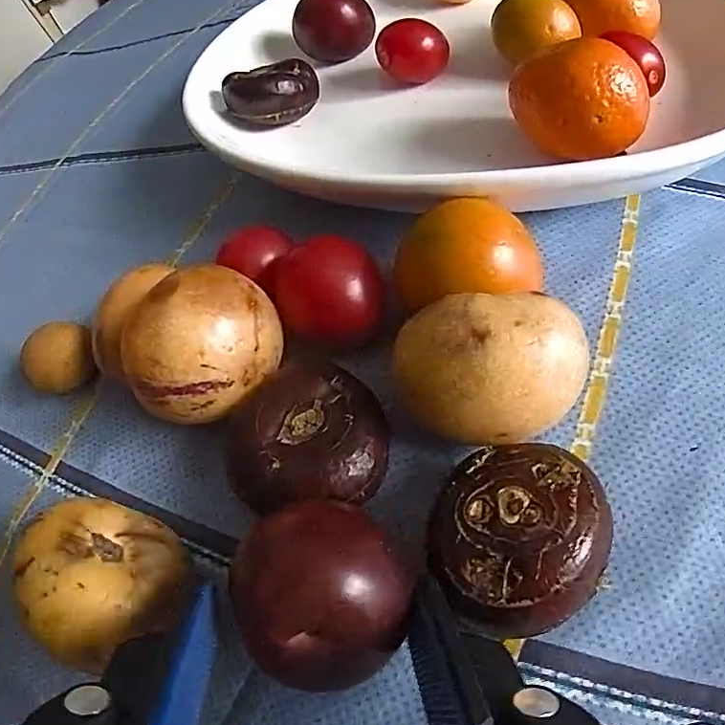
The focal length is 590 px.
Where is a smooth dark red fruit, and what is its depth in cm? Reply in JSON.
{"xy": [318, 582], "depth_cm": 10.6}
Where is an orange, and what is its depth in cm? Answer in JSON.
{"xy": [579, 98], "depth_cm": 13.7}
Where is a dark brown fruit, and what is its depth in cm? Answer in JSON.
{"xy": [520, 525], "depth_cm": 11.0}
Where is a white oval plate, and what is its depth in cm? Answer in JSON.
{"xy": [377, 141], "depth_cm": 20.2}
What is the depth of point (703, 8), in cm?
16.9
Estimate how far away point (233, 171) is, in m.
0.23
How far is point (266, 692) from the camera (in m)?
0.13
